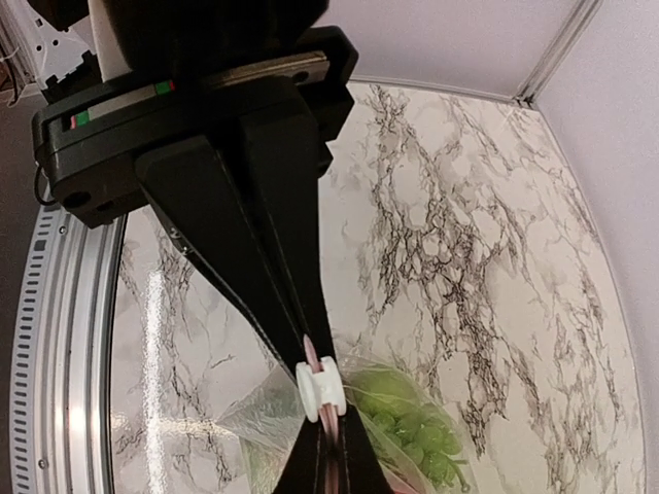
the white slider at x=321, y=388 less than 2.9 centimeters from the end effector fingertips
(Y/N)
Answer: Y
